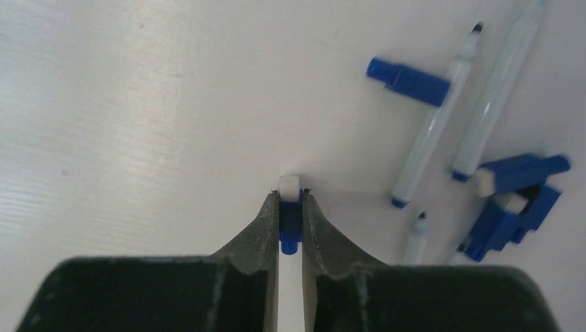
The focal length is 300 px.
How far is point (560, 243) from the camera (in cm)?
16.1
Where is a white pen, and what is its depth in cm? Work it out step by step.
Position in the image: (513, 53)
Endpoints: (487, 83), (509, 93)
Span in pixels = √((509 − 487)² + (93 − 83)²) = 24 px
Real span ≈ 1.0 cm
Distance = focal length × real span / span in pixels = 300 × 1.0 / 24 = 12.5 cm
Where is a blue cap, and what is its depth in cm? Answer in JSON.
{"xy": [399, 204], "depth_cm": 14.7}
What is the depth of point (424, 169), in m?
0.146
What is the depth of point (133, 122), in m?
0.140
